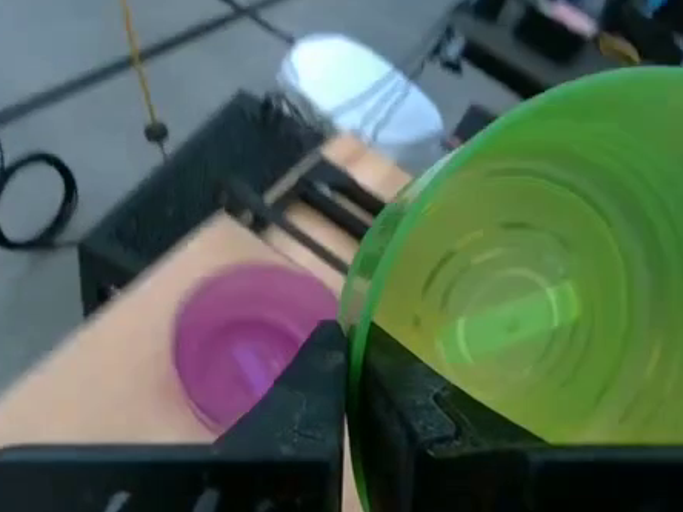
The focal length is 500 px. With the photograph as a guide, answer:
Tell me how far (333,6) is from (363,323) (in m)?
3.036

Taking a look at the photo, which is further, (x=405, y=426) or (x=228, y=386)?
(x=228, y=386)

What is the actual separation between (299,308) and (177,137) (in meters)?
1.603

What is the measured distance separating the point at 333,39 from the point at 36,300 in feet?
3.484

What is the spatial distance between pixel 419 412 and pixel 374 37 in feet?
9.584

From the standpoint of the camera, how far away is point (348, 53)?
1337mm

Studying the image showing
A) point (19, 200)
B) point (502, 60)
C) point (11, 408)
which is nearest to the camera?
point (11, 408)

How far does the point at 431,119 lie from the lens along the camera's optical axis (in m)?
1.350

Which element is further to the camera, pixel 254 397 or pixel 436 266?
pixel 254 397

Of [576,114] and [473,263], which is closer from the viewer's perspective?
[576,114]

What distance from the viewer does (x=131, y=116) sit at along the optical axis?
177.8 centimetres

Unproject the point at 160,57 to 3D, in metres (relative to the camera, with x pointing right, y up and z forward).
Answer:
(-0.746, 0.817, 1.999)

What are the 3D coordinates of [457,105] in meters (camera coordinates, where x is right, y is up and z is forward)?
(0.542, 0.713, 2.411)

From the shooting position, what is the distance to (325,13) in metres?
2.700

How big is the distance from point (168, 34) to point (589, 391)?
2346mm

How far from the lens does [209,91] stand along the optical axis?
6.504 ft

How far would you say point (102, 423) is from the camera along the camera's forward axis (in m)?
0.267

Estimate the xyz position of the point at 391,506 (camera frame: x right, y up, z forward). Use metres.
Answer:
(0.007, -0.038, 0.075)

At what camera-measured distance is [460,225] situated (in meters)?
0.141

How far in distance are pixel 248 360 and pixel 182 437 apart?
65 millimetres

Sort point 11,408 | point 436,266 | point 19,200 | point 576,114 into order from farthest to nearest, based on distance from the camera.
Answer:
point 19,200, point 11,408, point 436,266, point 576,114

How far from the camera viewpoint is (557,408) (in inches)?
5.91

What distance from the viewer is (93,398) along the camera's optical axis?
273 mm
